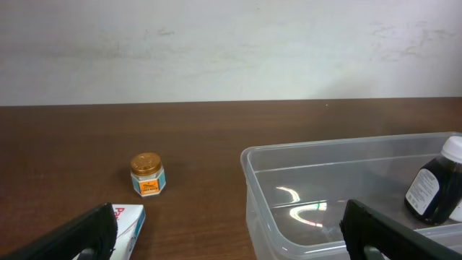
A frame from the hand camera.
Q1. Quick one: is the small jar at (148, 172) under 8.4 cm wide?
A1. Yes

